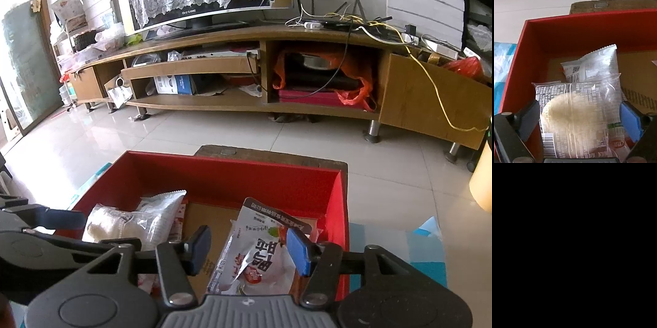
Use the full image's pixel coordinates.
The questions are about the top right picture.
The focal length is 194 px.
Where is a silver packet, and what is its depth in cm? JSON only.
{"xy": [594, 61], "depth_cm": 21.9}
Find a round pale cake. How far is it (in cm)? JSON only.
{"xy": [572, 117], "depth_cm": 15.9}
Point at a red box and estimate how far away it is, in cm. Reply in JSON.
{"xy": [633, 26], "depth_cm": 24.6}
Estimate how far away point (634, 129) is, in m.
0.11
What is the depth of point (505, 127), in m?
0.08
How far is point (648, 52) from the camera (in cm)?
26.7
